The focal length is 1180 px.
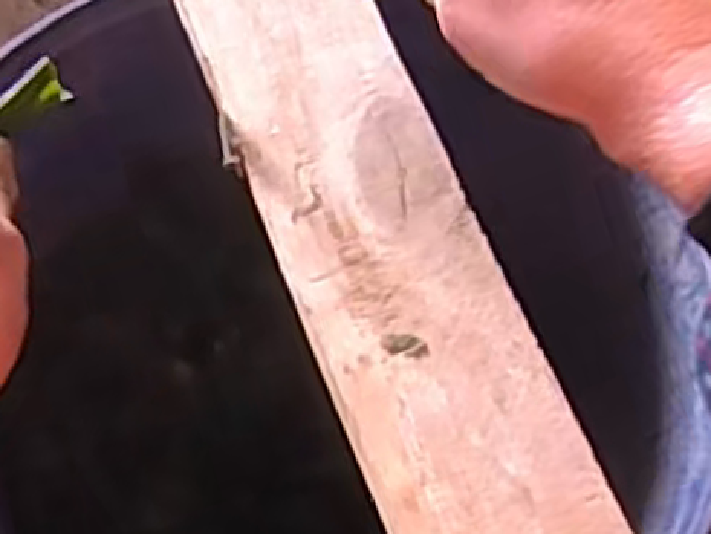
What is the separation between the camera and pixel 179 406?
19.61 inches

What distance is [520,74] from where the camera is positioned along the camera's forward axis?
0.968 ft

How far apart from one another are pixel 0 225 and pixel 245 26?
11.9cm

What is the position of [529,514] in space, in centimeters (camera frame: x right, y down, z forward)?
(4.8, 6.9, 32.0)

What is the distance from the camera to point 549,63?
286 mm

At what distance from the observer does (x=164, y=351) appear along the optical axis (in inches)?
19.32

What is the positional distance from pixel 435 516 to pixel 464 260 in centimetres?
7.8

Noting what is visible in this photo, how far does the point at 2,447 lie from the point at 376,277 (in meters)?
0.230

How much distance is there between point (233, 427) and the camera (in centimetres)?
50.5

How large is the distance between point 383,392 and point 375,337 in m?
0.017

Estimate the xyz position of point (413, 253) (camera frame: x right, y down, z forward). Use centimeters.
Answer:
(1.8, -0.4, 35.5)

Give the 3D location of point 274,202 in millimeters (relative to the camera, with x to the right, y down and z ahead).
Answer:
(-25, -20, 367)

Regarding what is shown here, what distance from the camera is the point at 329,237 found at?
35.8 cm

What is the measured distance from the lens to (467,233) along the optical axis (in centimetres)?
35.7

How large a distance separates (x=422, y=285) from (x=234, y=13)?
11.6 cm

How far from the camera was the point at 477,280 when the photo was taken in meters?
0.350

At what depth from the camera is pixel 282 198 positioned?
0.366 metres

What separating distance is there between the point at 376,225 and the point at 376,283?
19mm
